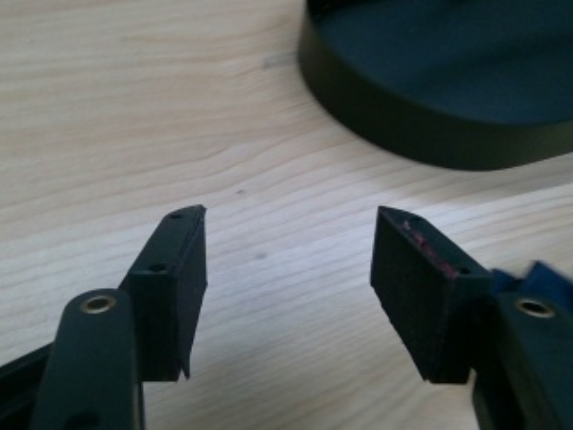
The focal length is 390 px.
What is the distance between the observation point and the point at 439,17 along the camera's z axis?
25.2 centimetres

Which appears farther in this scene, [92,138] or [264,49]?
[264,49]

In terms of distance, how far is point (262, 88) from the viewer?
0.200m

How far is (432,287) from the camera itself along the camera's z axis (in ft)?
0.253

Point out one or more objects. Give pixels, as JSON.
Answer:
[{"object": "bow tie", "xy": [539, 278]}]

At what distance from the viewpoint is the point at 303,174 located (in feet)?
0.565

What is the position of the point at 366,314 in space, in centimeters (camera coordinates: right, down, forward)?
(2.8, 3.5, 14.1)

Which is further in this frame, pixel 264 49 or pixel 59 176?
pixel 264 49

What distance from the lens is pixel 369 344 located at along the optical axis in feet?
0.444

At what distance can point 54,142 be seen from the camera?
164 millimetres

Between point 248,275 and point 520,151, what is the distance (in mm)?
131

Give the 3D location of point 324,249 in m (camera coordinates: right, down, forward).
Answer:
(0.015, 0.014, 0.153)

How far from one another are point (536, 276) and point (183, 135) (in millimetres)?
147

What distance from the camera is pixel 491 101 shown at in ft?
0.698

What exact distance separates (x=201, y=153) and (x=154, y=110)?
3.6cm

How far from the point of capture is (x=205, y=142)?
0.175 meters

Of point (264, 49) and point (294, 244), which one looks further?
point (264, 49)

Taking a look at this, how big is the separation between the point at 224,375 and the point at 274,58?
0.166 m
